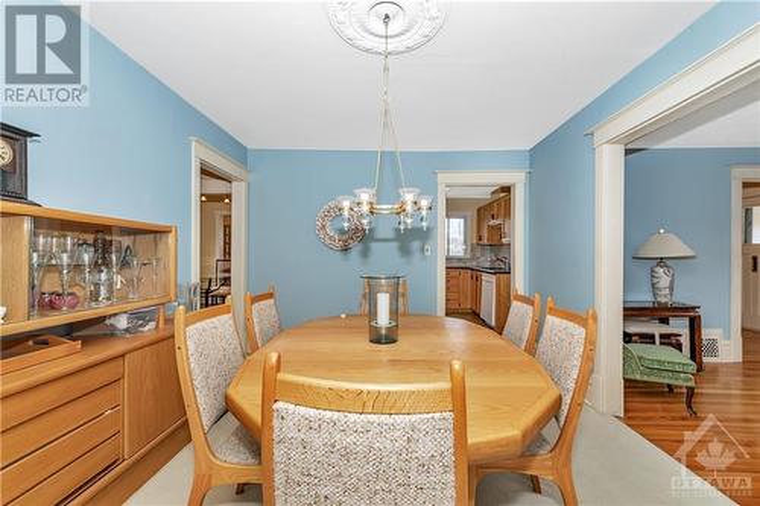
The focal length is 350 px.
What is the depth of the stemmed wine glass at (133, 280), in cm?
193.7
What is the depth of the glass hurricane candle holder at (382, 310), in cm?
182.5
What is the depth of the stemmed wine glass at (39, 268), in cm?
139.0
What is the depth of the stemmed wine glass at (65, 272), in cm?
152.0
